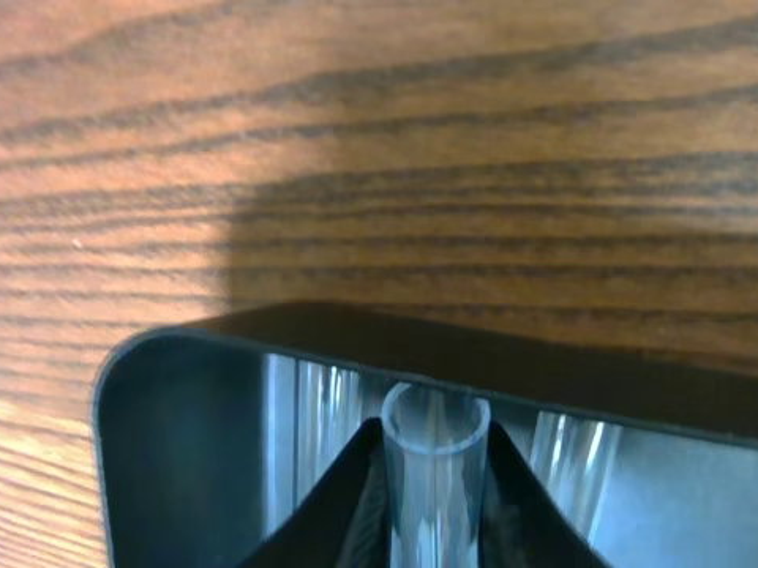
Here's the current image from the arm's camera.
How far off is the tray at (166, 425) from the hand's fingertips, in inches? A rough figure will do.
Roughly 2 in.

